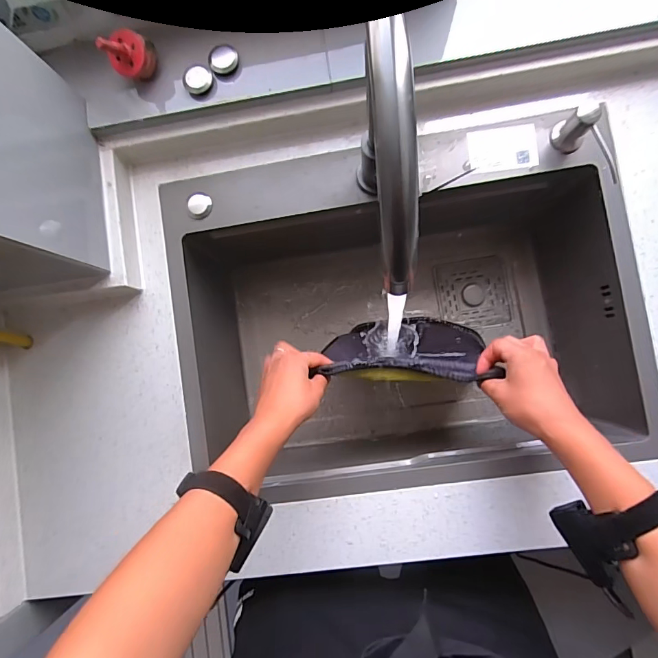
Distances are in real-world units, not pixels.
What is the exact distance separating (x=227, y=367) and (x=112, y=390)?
0.17 metres

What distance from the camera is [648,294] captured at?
521 millimetres

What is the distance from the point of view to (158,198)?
22.78 inches

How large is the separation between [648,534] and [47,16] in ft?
2.60

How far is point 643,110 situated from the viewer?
0.54 m

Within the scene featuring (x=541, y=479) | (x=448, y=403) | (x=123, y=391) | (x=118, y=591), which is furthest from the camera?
(x=448, y=403)

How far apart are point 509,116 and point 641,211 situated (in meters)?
0.20

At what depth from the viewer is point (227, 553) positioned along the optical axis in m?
0.35

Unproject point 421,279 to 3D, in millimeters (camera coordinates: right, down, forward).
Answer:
(168, -90, 759)

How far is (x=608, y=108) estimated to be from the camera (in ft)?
1.77

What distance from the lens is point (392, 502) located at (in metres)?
0.53

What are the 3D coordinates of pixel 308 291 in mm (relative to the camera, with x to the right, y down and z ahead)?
(-37, -68, 761)

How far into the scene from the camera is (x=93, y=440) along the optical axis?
573mm

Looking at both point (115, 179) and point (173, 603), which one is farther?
point (115, 179)

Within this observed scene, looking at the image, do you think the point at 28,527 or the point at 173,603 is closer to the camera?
the point at 173,603

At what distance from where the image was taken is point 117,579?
0.985 ft

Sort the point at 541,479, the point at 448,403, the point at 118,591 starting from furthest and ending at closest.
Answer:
the point at 448,403 > the point at 541,479 > the point at 118,591

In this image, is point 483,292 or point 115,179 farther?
point 483,292

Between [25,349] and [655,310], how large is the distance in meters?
0.83

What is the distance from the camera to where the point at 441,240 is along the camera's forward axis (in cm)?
75.4

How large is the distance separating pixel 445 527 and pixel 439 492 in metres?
0.04

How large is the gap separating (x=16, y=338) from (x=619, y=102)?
855 millimetres

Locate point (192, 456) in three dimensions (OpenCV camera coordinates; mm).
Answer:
(-180, 168, 552)
